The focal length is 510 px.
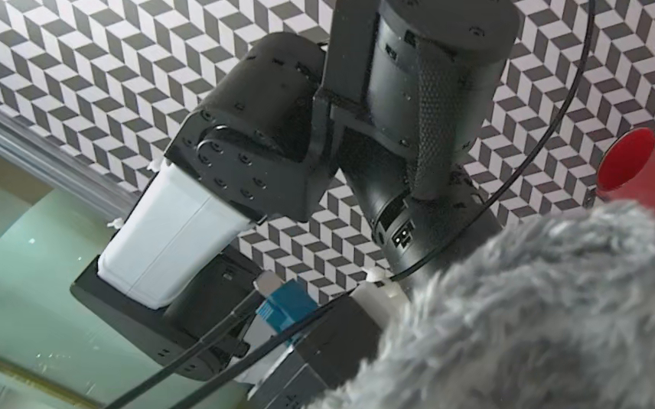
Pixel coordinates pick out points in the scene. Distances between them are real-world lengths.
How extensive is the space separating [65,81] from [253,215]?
525 mm

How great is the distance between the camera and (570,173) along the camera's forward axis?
0.64 m

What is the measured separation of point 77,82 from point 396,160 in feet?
1.93

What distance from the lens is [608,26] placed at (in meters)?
0.54

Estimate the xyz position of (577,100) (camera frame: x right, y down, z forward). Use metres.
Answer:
(0.313, -0.121, 0.591)

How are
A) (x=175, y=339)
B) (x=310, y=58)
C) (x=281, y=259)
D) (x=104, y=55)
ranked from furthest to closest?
(x=281, y=259) → (x=104, y=55) → (x=175, y=339) → (x=310, y=58)

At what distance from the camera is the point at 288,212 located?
0.909 feet

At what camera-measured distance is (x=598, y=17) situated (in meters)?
0.54

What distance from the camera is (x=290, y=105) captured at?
251 millimetres

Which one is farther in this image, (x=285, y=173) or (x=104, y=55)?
(x=104, y=55)

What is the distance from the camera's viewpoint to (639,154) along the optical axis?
56.0 cm

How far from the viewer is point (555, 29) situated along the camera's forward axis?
0.56 m

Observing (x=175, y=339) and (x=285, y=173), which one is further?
(x=175, y=339)

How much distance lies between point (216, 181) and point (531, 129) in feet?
1.57

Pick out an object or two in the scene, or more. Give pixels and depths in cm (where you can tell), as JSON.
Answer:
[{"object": "red cup", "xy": [647, 172], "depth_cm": 49.3}, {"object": "fluffy grey cloth", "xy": [516, 404]}]

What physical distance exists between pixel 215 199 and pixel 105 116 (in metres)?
0.49

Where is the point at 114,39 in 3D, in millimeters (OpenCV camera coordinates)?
(-239, -182, 671)

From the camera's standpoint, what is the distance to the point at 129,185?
0.79 metres
